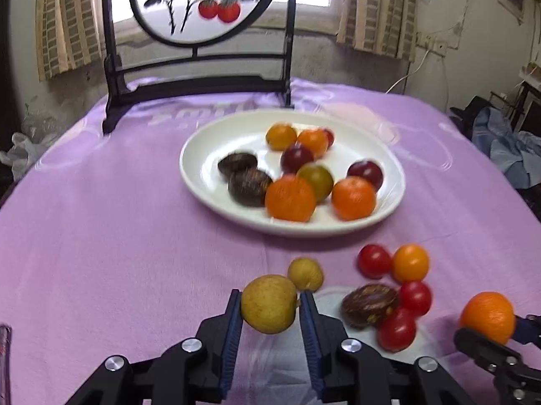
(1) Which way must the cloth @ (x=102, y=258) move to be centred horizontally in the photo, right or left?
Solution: right
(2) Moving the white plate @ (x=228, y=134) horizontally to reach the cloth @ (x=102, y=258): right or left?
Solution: left
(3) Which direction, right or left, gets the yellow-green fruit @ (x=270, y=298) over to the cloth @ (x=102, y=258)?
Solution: left
